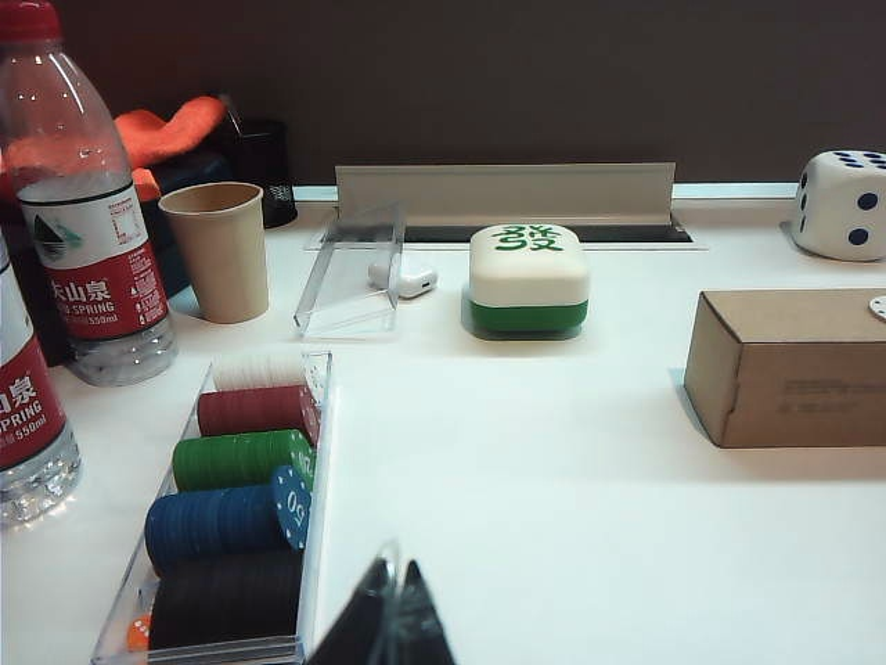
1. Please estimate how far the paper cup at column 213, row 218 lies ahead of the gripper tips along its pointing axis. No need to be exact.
36 centimetres
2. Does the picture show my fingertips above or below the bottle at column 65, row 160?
below
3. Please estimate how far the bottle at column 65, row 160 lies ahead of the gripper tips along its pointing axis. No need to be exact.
29 centimetres
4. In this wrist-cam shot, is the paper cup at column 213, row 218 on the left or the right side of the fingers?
left
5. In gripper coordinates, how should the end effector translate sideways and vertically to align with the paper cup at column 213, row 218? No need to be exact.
16 centimetres to the left / 6 centimetres down
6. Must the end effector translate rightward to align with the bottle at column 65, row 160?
no
